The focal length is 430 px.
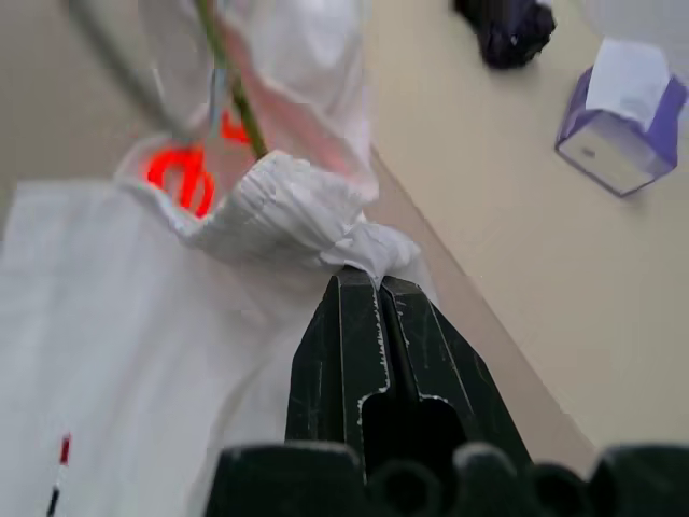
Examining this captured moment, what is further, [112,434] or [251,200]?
[112,434]

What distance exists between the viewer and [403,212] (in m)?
0.341

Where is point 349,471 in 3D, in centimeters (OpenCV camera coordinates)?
(0.1, 2.4, 4.7)

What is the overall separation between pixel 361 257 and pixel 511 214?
32.6 cm

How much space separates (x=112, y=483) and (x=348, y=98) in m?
0.220

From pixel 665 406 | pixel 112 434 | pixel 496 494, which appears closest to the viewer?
pixel 496 494

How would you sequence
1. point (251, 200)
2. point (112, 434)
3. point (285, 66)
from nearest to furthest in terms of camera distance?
point (251, 200) → point (285, 66) → point (112, 434)

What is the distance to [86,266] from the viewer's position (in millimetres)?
250

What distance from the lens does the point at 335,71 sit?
15.8 cm

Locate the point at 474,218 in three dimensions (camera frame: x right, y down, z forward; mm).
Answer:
(113, -33, 364)

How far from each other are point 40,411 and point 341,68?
0.734ft

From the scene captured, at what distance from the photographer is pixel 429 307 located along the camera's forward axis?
0.075 metres

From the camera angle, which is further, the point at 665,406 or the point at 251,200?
the point at 665,406

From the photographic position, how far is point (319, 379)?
62 millimetres

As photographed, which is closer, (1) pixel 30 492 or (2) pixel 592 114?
(1) pixel 30 492

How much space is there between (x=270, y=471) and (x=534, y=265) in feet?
1.194

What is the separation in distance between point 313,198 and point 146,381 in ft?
0.645

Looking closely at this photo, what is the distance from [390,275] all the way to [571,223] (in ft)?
1.220

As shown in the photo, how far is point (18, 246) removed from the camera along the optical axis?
24.4 cm

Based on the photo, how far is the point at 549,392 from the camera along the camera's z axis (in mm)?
324

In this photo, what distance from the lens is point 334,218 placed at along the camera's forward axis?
93 mm

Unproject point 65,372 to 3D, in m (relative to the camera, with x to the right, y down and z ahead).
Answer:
(-0.148, 0.062, 0.227)

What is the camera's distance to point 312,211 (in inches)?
3.57
